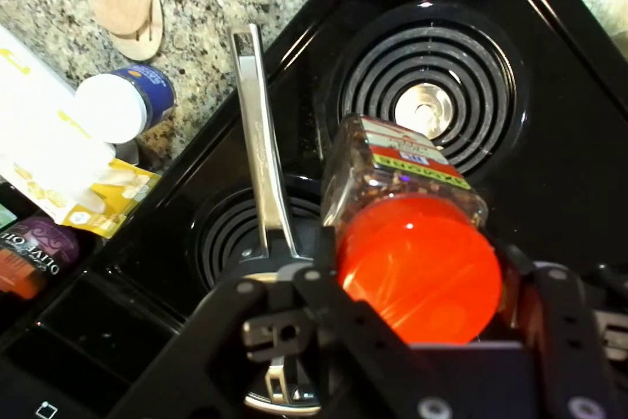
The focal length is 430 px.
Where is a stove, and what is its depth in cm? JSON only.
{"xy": [503, 76], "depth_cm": 38.1}
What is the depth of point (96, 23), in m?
0.447
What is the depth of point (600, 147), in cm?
40.9
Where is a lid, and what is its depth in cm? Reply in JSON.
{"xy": [108, 100], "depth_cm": 39.6}
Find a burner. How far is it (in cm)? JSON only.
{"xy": [428, 83], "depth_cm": 38.6}
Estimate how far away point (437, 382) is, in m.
0.075
